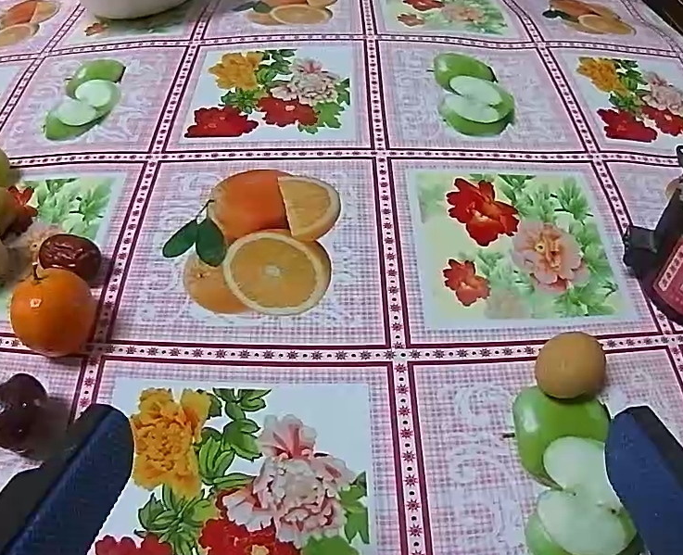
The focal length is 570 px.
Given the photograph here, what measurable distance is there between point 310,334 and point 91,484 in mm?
143

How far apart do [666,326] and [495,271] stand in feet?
0.280

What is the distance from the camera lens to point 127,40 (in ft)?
1.223

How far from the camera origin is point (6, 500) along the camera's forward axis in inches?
2.84

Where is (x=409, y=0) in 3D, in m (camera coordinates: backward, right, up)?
(-0.424, 0.054, 0.225)

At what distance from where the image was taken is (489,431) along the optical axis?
0.200 meters

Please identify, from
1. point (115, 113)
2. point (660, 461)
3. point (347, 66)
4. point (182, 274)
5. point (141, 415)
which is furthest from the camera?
point (347, 66)

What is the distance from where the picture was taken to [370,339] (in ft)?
0.742

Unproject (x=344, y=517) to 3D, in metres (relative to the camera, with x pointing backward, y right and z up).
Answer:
(-0.178, 0.000, -0.080)

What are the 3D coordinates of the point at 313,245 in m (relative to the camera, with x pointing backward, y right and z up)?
(-0.256, -0.012, 0.014)

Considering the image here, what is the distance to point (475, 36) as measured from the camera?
1.239 feet

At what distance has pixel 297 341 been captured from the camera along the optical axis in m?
0.225

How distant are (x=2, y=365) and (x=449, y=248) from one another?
8.10 inches

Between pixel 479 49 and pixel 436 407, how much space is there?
0.881 ft

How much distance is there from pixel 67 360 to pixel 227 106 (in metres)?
0.181

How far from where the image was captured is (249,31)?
1.230ft

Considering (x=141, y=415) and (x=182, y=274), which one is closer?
(x=141, y=415)

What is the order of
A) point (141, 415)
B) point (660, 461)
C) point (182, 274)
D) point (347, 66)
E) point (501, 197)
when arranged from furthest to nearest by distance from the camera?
1. point (347, 66)
2. point (501, 197)
3. point (182, 274)
4. point (141, 415)
5. point (660, 461)

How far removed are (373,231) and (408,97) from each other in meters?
0.115

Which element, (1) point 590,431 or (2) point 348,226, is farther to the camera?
(2) point 348,226

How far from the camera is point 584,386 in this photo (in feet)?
0.646

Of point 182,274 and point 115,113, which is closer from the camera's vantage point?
point 182,274

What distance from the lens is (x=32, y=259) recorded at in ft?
0.816
